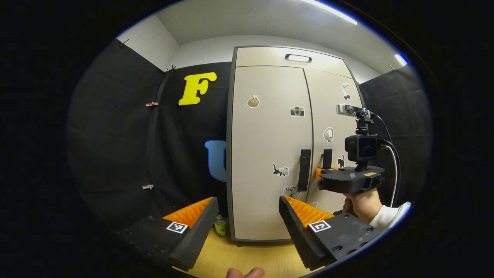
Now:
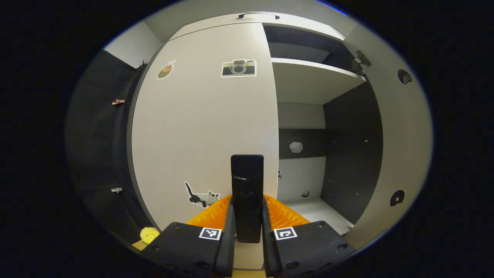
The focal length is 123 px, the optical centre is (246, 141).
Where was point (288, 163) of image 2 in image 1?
hidden
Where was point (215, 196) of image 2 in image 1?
[287, 169]
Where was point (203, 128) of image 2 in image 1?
[284, 139]
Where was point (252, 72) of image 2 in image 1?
[303, 114]
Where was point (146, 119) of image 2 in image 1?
[246, 132]
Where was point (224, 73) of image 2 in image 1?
[291, 113]
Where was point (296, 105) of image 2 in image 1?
hidden
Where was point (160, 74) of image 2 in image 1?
[250, 103]
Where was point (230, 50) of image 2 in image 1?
[291, 98]
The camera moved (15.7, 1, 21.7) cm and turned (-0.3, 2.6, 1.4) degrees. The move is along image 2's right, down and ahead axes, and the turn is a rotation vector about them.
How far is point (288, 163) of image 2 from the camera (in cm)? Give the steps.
In image 1: hidden, so can't triangulate
Depth by eye ~ 44.5 cm
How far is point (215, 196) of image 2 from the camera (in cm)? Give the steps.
In image 1: (287, 169)
Lens distortion: too large to triangulate
Depth by eye ~ 15.2 cm
